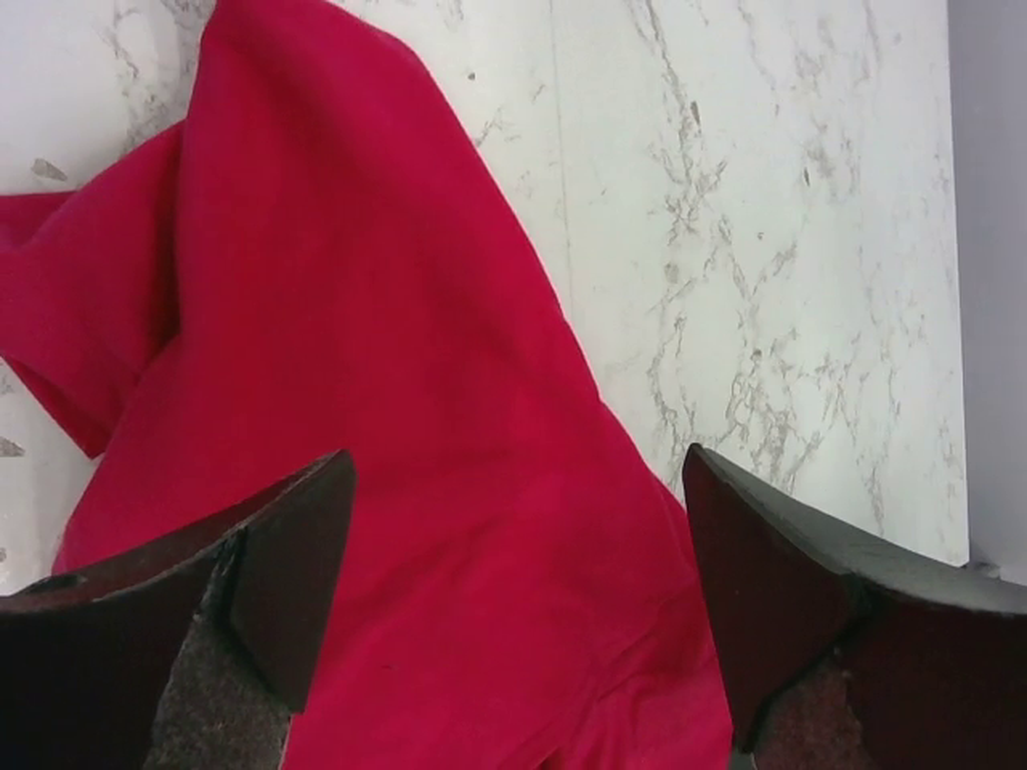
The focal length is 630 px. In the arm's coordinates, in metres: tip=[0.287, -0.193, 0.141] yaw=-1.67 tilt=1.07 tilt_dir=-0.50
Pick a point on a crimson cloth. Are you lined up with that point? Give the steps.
Crimson cloth: pixel (305, 276)
Where the gripper would land if lowered vertically: (331, 448)
Error right in the image ≈ -0.018 m
Error up in the image ≈ 0.064 m
Image right, in the arm's axes = (cos(yaw), sin(yaw)) = (cos(-1.67), sin(-1.67)) = (-0.099, -0.995)
Image up, in the arm's axes = (-sin(yaw), cos(yaw)) = (0.995, -0.099)
Move = error right * image right + error up * image up = -0.018 * (-0.099, -0.995) + 0.064 * (0.995, -0.099) = (0.065, 0.012) m
Goal = tip + move = (0.287, -0.193) + (0.065, 0.012) = (0.352, -0.181) m
Distance to move = sqrt(0.065^2 + 0.012^2) = 0.066 m
Lined up (within 0.02 m)? 0.066 >= 0.02, so no
